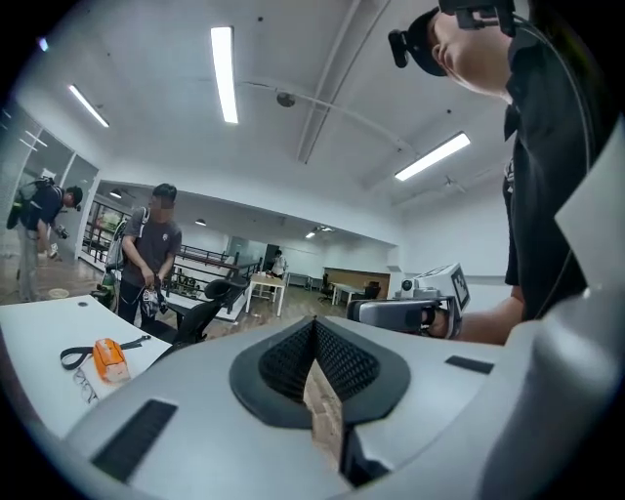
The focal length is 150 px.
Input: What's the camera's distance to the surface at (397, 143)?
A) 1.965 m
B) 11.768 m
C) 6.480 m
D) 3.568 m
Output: A) 1.965 m
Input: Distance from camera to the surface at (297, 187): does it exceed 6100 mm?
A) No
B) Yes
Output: A) No
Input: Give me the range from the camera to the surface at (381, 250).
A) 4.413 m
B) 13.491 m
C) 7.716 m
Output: A) 4.413 m
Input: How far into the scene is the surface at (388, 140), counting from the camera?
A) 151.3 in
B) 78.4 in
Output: B) 78.4 in
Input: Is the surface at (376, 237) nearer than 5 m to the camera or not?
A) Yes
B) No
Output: A) Yes
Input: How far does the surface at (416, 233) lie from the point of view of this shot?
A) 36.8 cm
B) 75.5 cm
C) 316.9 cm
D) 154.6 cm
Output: C) 316.9 cm
